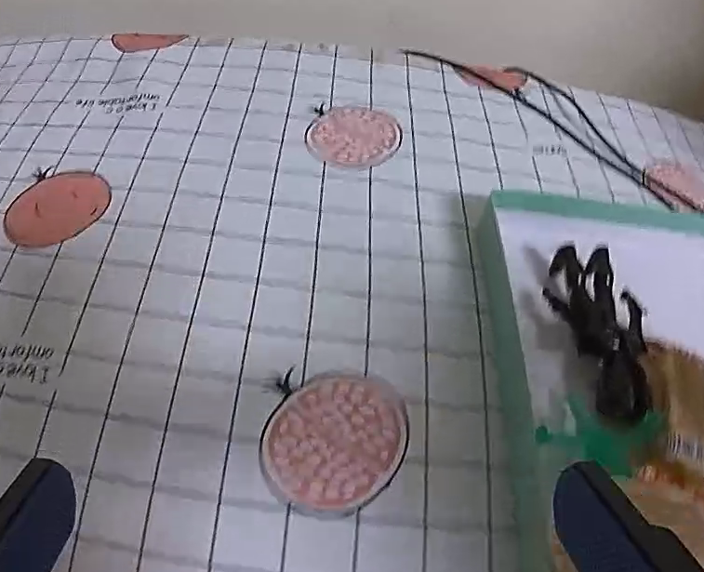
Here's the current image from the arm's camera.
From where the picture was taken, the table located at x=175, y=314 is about 10.7 in away.
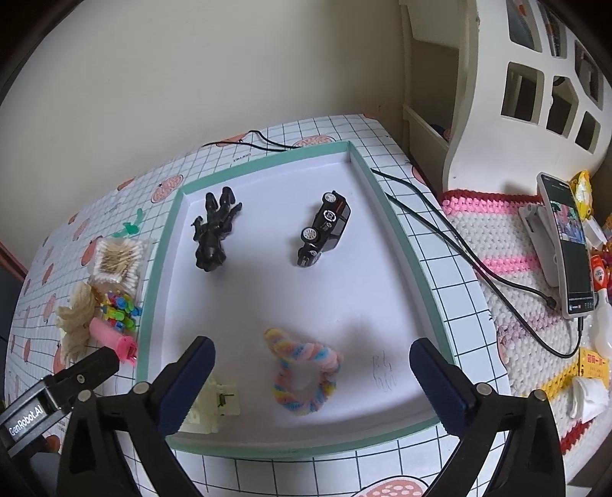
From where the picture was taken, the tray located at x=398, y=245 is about 7.4 in away.
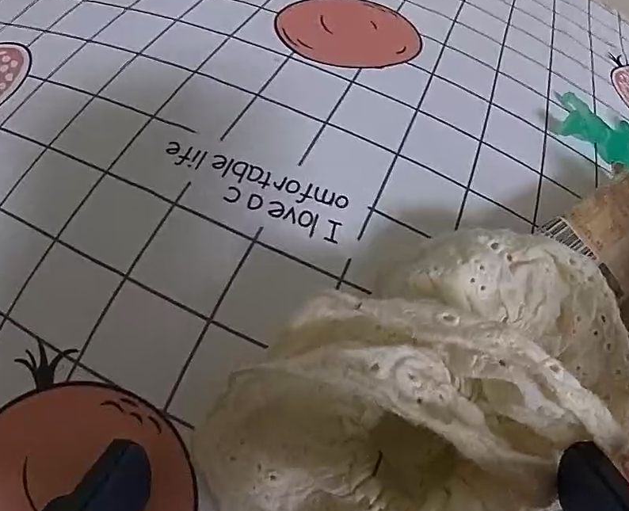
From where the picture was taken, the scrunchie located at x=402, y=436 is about 3.7 in away.
